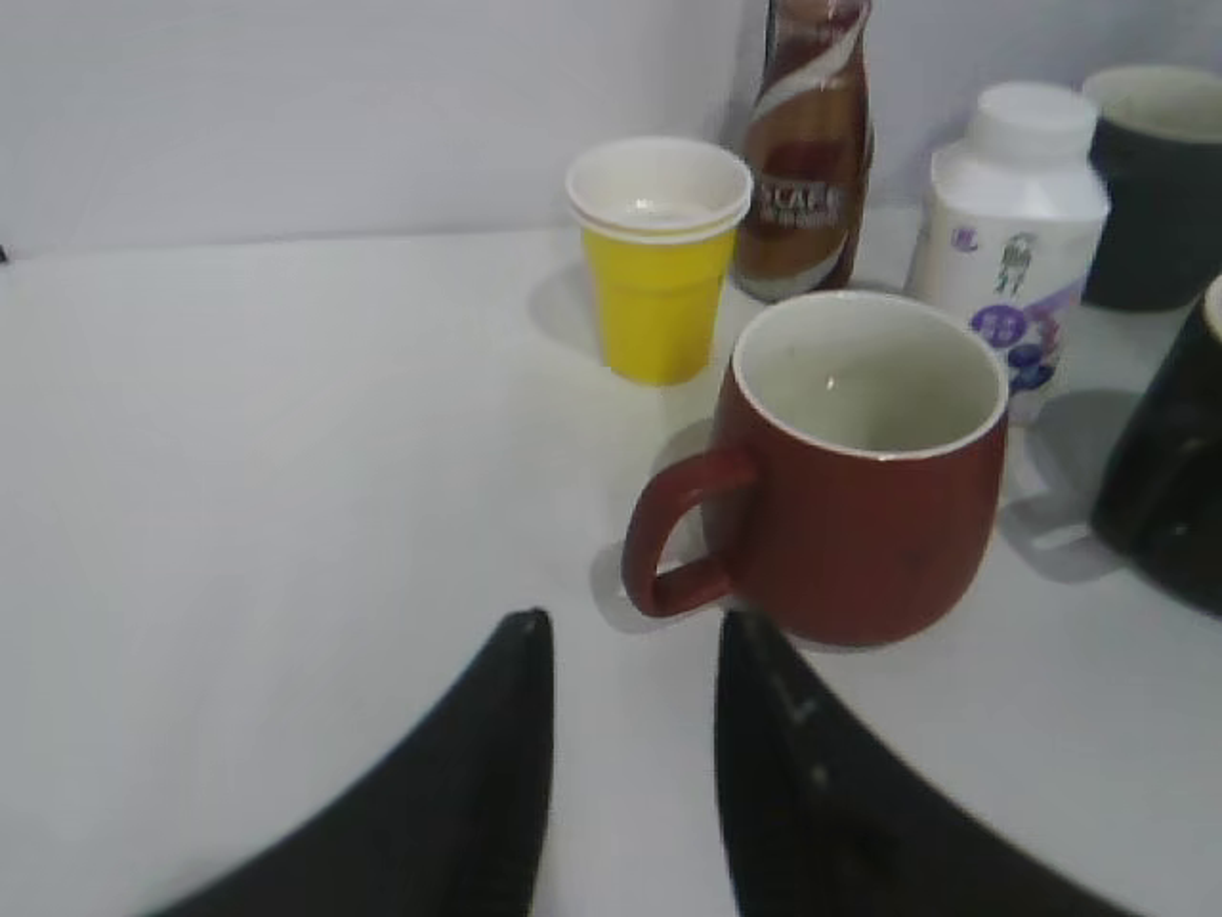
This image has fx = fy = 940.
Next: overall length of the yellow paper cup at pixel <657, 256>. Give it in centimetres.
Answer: 9.8 cm
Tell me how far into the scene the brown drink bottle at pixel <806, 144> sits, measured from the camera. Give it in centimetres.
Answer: 39.0 cm
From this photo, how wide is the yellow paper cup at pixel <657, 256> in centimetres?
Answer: 5.7 cm
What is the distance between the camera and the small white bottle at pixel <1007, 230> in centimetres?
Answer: 31.9 cm
